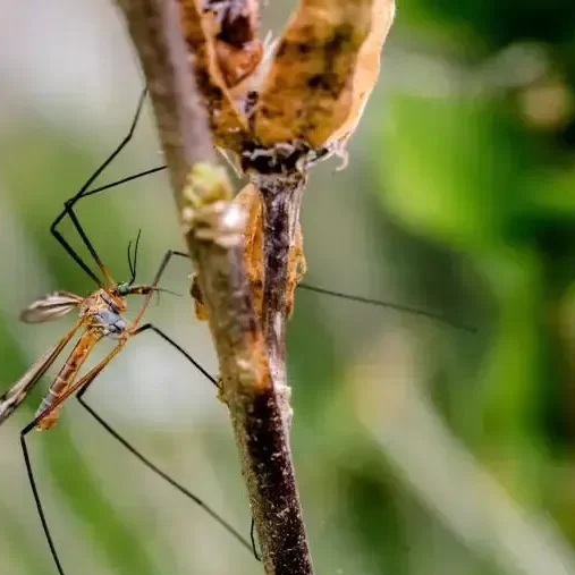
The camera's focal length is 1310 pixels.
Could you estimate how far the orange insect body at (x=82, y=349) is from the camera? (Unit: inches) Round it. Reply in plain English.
The estimated depth of the orange insect body at (x=82, y=349) from the camera is 5 in.
